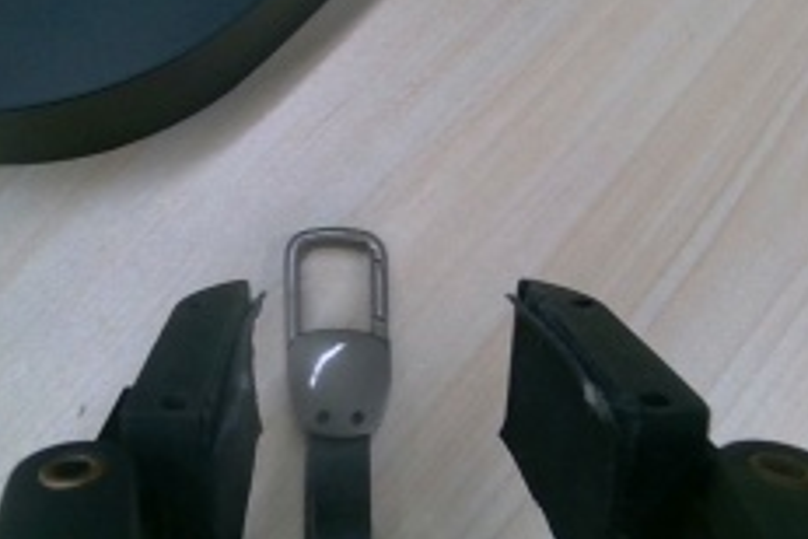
**How wide does the hand have to open to take the metal clasp @ (341, 358)?**
2.0 centimeters

**Give an estimate of the overall length of the metal clasp @ (341, 358).**
4.3 centimeters

